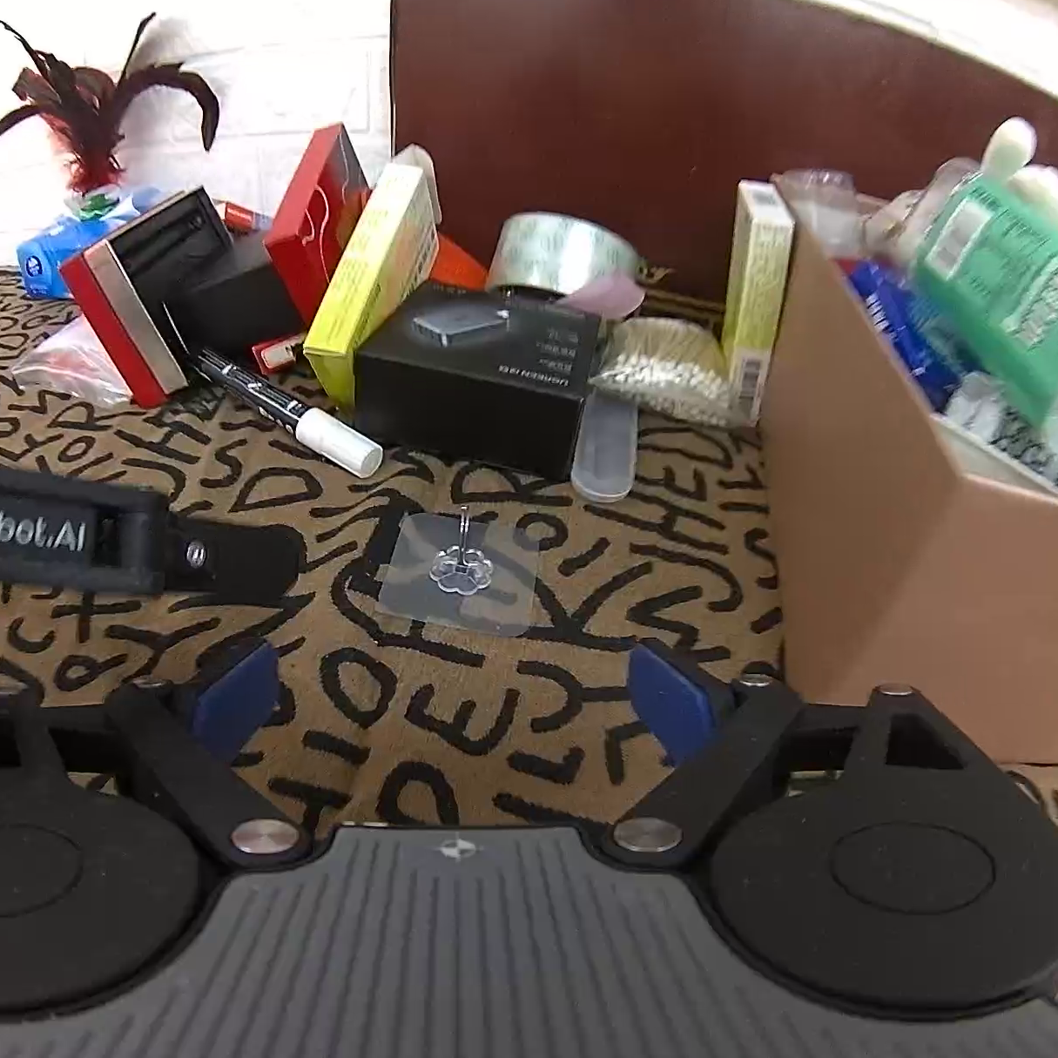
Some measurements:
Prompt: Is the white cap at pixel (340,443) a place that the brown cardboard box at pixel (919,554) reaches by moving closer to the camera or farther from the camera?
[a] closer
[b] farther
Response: b

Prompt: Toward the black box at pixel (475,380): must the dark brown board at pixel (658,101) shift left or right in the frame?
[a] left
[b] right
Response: a

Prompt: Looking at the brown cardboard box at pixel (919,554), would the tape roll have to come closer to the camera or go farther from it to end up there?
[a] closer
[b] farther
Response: a

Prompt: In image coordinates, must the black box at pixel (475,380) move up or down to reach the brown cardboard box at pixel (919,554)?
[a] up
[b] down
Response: b

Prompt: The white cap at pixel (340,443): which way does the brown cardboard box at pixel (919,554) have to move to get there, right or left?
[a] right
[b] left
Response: b

